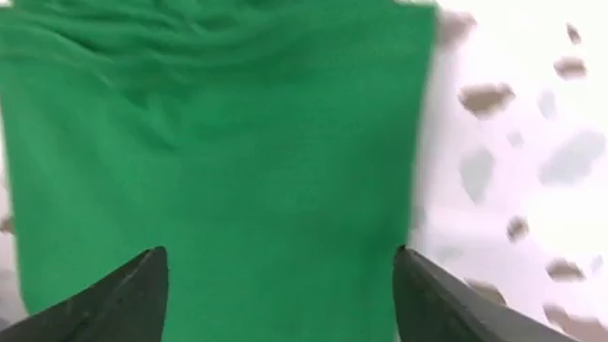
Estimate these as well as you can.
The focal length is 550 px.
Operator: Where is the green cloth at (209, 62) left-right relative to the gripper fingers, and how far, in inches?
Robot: 1.2 inches left
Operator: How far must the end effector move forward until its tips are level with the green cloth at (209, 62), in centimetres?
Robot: 11.1 centimetres
